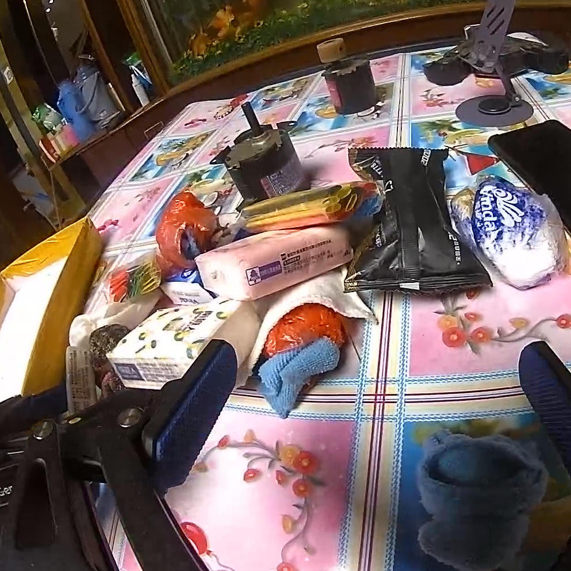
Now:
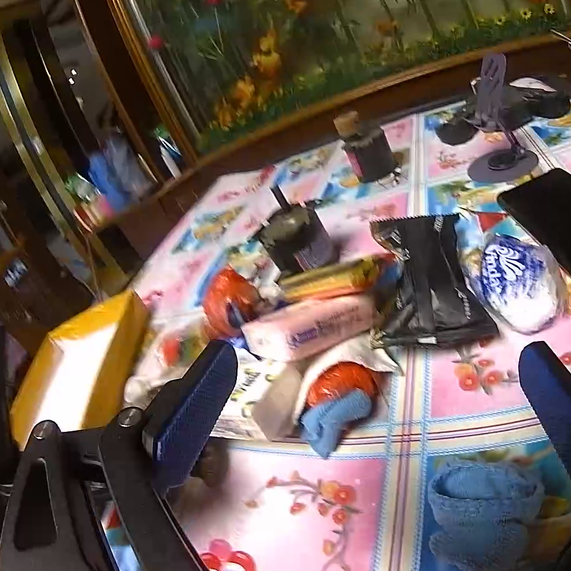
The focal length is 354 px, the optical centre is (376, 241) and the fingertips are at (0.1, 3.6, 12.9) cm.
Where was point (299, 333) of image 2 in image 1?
[260, 266]
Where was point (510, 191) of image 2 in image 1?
[502, 135]
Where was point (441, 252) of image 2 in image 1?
[429, 187]
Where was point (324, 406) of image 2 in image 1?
[285, 355]
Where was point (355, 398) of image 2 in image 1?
[321, 348]
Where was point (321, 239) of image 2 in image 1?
[291, 165]
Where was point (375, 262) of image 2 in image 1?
[353, 190]
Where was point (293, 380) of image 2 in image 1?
[250, 323]
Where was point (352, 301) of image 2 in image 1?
[324, 232]
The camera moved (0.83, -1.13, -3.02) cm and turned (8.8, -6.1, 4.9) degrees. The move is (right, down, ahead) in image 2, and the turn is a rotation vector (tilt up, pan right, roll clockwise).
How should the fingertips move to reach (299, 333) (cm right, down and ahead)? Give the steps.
In image 1: (260, 266)
Lens distortion: small
Without the rotation = (260, 266) rotated by (-8.8, 6.1, -4.9) degrees = (303, 328)
Parallax in y = 328 - 333 = -5 px, too small to triangulate
Estimated depth ≈ 19.3 cm
Right of the camera ≈ -4.4 cm
Down from the camera ≈ 5.2 cm
Offset = (right, down, depth) - fingertips = (-4.4, 5.2, 19.3) - (0.1, 3.6, 12.9) = (-4.5, 1.6, 6.4) cm
If I closed now, would that point be between the fingertips? no
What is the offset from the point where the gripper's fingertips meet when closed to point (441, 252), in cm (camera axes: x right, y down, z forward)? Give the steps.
In image 1: (429, 187)
Lens distortion: small
Without the rotation = (429, 187) rotated by (-8.8, 6.1, -4.9) degrees = (465, 235)
Parallax in x = 465 - 441 = 24 px
Pixels from centre = 465 - 376 = 89 px
Depth = (focal length × move right - pixels from centre × move ahead) / parallax = (354 × 0.83 - 89 × (-3.02)) / 24 = (293.82 - (-268.78)) / 24 = 562.6 / 24 = 23.4 cm
Right of the camera = (x - centre x) × depth / focal length = (441 - 376) × 23.4 / 354 = 4.3 cm
Down from the camera = (y - centre y) × depth / focal length = (252 - 241) × 23.4 / 354 = 0.7 cm
Offset = (right, down, depth) - fingertips = (4.3, 0.7, 23.4) - (0.1, 3.6, 12.9) = (4.2, -2.9, 10.5) cm
If I closed now, would that point be between the fingertips? no
